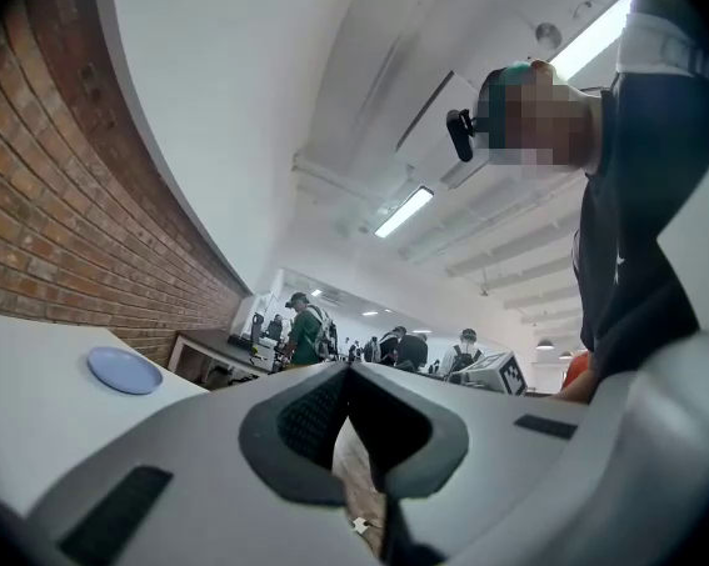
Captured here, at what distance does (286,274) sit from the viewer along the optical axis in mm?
3762

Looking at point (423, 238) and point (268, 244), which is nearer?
point (268, 244)

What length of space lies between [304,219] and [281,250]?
2.501 ft

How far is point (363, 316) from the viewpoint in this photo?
14.694 ft

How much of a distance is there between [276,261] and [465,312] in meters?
4.625

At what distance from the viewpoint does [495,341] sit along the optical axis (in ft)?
14.526

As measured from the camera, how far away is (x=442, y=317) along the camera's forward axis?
4.379 metres

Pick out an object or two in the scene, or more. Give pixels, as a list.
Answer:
- plate (124, 369)

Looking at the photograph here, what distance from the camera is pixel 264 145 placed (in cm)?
102.4

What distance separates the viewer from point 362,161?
2086mm

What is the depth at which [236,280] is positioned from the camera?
7.307 feet

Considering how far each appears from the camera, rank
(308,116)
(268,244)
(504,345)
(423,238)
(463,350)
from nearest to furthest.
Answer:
1. (308,116)
2. (463,350)
3. (268,244)
4. (423,238)
5. (504,345)

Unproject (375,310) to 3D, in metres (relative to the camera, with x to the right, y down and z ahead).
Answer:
(0.496, 0.644, 4.367)

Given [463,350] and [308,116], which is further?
[463,350]

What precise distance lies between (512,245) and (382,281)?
270.0 centimetres

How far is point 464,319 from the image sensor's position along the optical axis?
14.562 feet

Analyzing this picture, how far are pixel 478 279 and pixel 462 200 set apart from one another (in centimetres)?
259.5

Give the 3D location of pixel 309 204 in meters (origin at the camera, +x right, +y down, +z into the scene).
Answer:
(-0.773, -1.358, 3.033)
